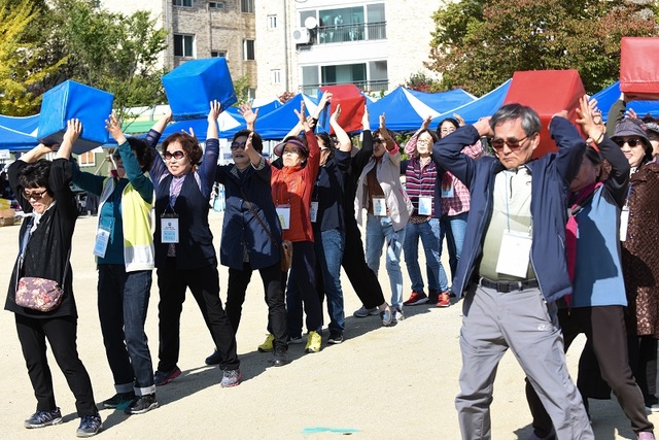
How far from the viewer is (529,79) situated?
539cm

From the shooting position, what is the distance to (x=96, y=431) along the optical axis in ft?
20.5

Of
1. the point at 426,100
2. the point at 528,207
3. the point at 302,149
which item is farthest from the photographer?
the point at 426,100

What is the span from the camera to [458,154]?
16.5ft

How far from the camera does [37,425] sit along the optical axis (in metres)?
6.47

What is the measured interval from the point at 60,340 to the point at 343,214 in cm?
345

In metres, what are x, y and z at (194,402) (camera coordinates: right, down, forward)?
(-0.94, 1.27, 7.03)

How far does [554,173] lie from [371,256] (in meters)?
5.63

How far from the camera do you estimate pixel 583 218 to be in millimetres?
5406

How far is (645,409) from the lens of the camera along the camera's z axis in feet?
17.9

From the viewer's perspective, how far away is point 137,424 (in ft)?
21.4

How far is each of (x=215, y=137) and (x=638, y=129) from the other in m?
2.92

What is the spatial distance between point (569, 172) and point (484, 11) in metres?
26.0

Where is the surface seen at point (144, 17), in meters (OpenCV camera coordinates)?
(-8.04, -8.83, 44.06)

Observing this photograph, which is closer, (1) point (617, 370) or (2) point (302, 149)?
(1) point (617, 370)

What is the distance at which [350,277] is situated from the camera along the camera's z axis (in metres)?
9.71

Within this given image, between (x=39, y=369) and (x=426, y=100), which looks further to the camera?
(x=426, y=100)

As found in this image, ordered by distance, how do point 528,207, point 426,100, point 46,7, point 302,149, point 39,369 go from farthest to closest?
1. point 46,7
2. point 426,100
3. point 302,149
4. point 39,369
5. point 528,207

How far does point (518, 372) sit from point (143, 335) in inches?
109

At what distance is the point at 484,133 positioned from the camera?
5008mm

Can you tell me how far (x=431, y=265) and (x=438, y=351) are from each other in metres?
2.78

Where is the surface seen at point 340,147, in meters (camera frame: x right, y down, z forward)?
(0.10, -0.64, 8.95)

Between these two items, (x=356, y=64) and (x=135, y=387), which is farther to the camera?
(x=356, y=64)
